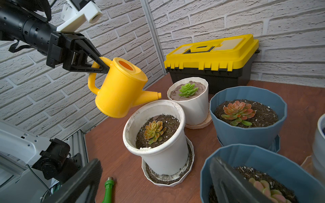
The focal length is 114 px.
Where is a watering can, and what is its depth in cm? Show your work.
Position in the image: (121, 89)
Edge pixels: (96, 94), (142, 71)
Apparent span = √((142 - 96)² + (94 - 71)²) = 51 px
Physical span ≈ 13.0 cm
Depth = focal length × physical span / apparent span = 114 × 13.0 / 51 = 29.1 cm
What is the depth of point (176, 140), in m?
0.235
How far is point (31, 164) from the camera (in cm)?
32.8
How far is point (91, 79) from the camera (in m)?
0.297
